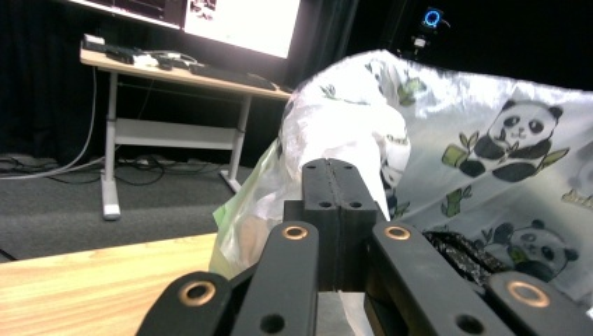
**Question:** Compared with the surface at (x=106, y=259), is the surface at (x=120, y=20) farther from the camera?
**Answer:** yes

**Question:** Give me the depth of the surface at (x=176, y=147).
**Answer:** 2.11 m

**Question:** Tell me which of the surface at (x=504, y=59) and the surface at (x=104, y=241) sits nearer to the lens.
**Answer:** the surface at (x=504, y=59)

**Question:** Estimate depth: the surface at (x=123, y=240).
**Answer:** 1.36 m

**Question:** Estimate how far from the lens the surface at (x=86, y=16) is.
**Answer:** 1.48 m

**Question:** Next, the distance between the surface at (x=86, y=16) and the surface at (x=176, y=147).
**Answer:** 0.89 m

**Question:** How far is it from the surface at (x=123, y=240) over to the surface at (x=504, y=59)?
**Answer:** 1.73 m

